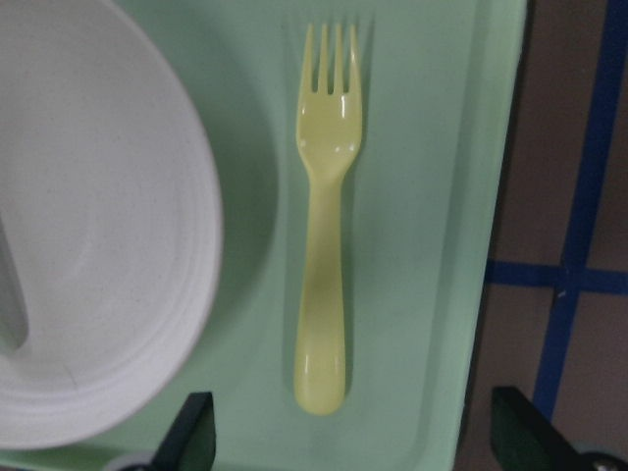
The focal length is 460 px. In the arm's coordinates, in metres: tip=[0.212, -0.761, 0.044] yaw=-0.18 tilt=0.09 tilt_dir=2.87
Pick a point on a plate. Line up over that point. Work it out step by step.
Plate: pixel (112, 216)
Where the gripper would land: (352, 360)
Gap right in the image ≈ -0.101 m
Gap up in the image ≈ 0.066 m
Image right, in the arm's axes = (cos(yaw), sin(yaw)) = (cos(-0.18), sin(-0.18)) = (0.984, -0.179)
Image up, in the arm's axes = (-sin(yaw), cos(yaw)) = (0.179, 0.984)
Move = gap right · image right + gap up · image up = -0.101 · (0.984, -0.179) + 0.066 · (0.179, 0.984) = (-0.088, 0.083) m
Target = tip + move = (0.212, -0.761) + (-0.088, 0.083) = (0.124, -0.678) m
Distance to move = √((-0.088)² + 0.083²) = 0.121 m
Lined up to begin with (within 0.02 m)? 0.121 ≥ 0.02, so no
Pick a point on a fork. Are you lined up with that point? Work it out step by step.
Fork: pixel (328, 113)
Where the gripper would land: (352, 360)
Gap right in the image ≈ -0.008 m
Gap up in the image ≈ 0.105 m
Image right, in the arm's axes = (cos(yaw), sin(yaw)) = (cos(-0.18), sin(-0.18)) = (0.984, -0.179)
Image up, in the arm's axes = (-sin(yaw), cos(yaw)) = (0.179, 0.984)
Move = gap right · image right + gap up · image up = -0.008 · (0.984, -0.179) + 0.105 · (0.179, 0.984) = (0.011, 0.105) m
Target = tip + move = (0.212, -0.761) + (0.011, 0.105) = (0.223, -0.656) m
Distance to move = √(0.011² + 0.105²) = 0.106 m
Lined up (within 0.02 m)? 0.106 ≥ 0.02, so no
